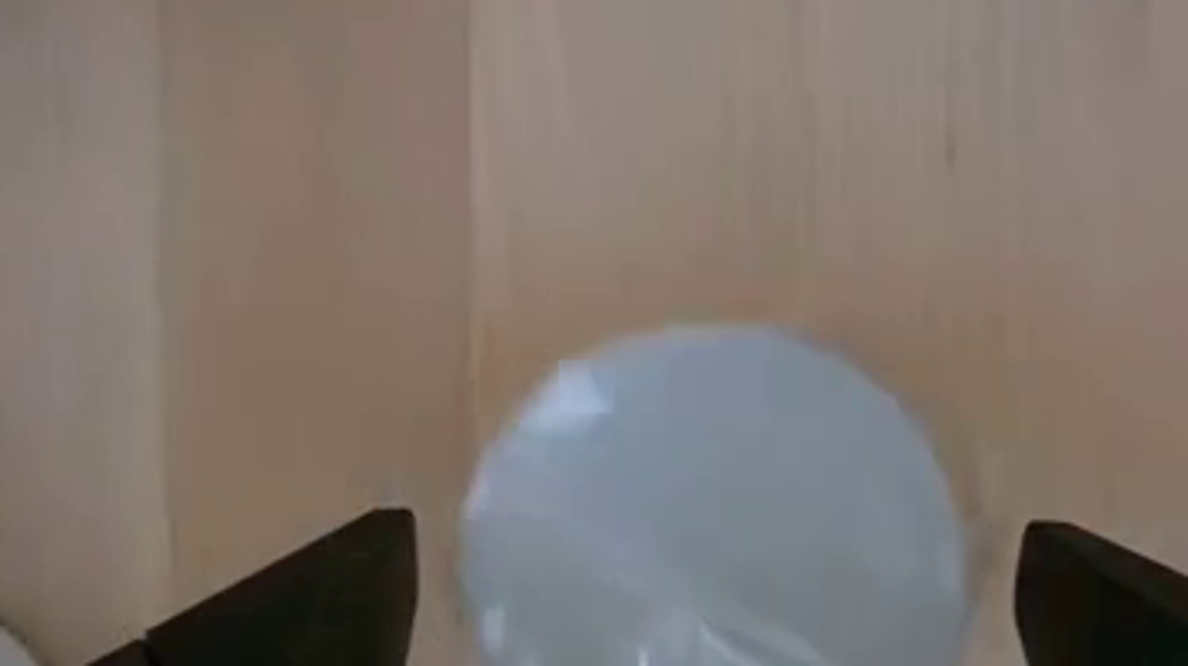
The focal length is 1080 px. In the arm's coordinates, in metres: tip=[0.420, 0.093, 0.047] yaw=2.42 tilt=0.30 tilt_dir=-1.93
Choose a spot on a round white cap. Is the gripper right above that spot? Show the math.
Round white cap: at (710, 567)
Where the gripper would land: (721, 571)
Gap right in the image ≈ 0.000 m
Gap up in the image ≈ 0.005 m
Image right, in the arm's axes = (cos(yaw), sin(yaw)) = (cos(2.42), sin(2.42)) = (-0.751, 0.661)
Image up, in the arm's axes = (-sin(yaw), cos(yaw)) = (-0.661, -0.751)
Move = gap right * image right + gap up * image up = 0.000 * (-0.751, 0.661) + 0.005 * (-0.661, -0.751) = (-0.003, -0.004) m
Target = tip + move = (0.420, 0.093) + (-0.003, -0.004) = (0.417, 0.089) m
Length of the move = sqrt((-0.003)^2 + (-0.004)^2) = 0.005 m
Lined up (within 0.02 m)? 0.005 < 0.02, so yes
